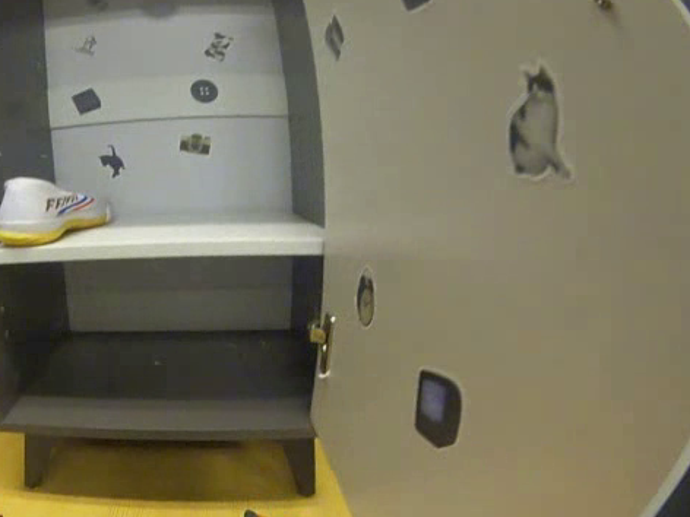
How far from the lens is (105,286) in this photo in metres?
0.632

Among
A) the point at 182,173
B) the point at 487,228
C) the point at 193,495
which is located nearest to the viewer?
the point at 487,228

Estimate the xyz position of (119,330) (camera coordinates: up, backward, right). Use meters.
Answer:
(-0.120, -0.638, -0.328)

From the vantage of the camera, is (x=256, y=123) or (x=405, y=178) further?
(x=256, y=123)

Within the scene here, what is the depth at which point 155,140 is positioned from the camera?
0.597 meters

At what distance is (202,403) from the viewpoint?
0.471m

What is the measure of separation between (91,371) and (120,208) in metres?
0.259

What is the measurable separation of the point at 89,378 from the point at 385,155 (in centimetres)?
43.7

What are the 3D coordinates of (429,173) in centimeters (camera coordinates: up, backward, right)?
(5.4, -26.3, 5.0)

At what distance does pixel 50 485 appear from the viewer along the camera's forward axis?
399mm

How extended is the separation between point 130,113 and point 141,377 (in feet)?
1.330

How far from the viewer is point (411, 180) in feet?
0.925

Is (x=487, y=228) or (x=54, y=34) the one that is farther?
(x=54, y=34)

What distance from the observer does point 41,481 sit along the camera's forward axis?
1.311 ft

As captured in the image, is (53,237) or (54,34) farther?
(54,34)

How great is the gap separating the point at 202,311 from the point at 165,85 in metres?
0.381

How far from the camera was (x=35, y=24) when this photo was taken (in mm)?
492

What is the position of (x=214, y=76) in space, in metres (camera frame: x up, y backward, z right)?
(0.293, -0.610, -0.152)

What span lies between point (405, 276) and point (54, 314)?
1.641 feet

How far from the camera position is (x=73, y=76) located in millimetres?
550

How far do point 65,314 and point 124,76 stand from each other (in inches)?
16.14

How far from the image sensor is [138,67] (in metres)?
0.578

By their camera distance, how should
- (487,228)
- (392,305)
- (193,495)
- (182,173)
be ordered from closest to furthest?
(487,228) → (392,305) → (193,495) → (182,173)
